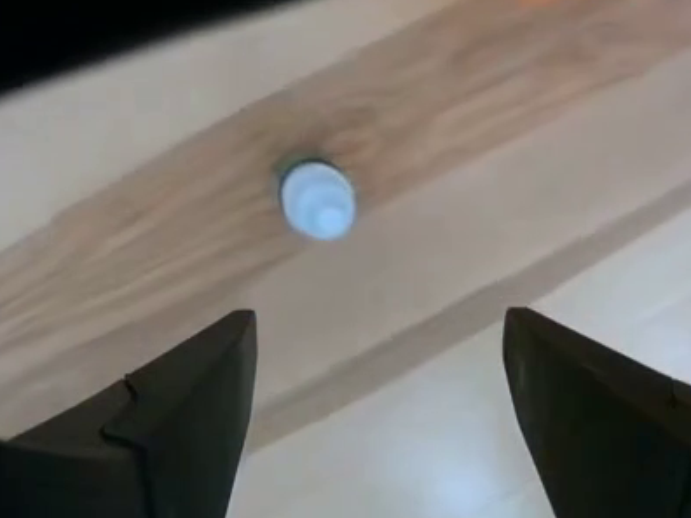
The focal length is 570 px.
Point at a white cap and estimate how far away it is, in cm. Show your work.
Pixel: (316, 190)
Opposite edges: (318, 163), (318, 238)
Span in the image = 238 − 163 = 75 px
True span ≈ 1.9 cm
Distance = focal length × true span / span in the image = 570 × 1.9 / 75 = 14.4 cm
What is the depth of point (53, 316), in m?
0.17
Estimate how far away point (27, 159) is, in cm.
16.0
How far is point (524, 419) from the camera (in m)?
0.10
